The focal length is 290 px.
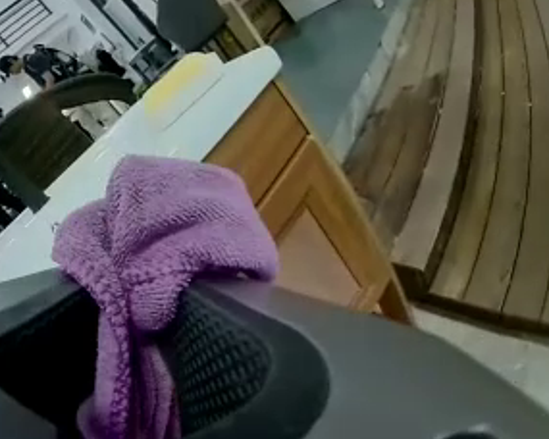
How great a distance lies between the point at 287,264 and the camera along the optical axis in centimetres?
33.6

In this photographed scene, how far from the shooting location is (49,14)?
337.0cm

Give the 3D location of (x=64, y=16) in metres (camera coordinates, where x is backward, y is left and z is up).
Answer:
(-3.576, 3.771, 3.846)

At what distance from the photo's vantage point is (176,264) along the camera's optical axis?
0.287 ft

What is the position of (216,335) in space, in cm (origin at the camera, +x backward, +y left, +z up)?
(-7.9, 1.3, -3.1)

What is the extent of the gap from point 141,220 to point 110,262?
0.055 feet

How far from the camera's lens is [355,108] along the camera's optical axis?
103.4 cm

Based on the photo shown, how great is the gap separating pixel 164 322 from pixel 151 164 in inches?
2.04

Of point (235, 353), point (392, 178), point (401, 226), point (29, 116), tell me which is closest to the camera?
point (235, 353)

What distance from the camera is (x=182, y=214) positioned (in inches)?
3.72

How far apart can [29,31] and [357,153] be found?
6049 mm

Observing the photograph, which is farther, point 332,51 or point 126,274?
point 332,51

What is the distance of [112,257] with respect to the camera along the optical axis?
0.274ft

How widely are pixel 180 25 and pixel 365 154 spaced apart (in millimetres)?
1356

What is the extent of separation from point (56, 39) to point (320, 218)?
616.1 centimetres

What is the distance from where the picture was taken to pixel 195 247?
0.093m

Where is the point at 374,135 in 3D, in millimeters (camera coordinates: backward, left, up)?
(-1000, -341, 256)

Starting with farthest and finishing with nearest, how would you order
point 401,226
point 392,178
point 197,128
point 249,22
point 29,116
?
point 249,22
point 392,178
point 401,226
point 29,116
point 197,128

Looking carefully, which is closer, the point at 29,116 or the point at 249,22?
the point at 29,116

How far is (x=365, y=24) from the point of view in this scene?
1.351m

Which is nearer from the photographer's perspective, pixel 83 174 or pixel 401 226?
pixel 83 174

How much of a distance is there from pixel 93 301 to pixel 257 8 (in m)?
2.539

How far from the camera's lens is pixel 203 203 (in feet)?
0.323
